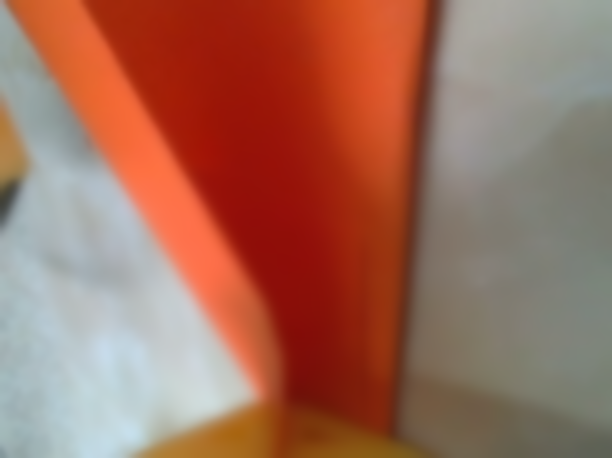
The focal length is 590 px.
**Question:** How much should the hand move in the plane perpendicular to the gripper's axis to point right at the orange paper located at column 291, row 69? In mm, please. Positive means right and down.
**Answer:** 1, -56

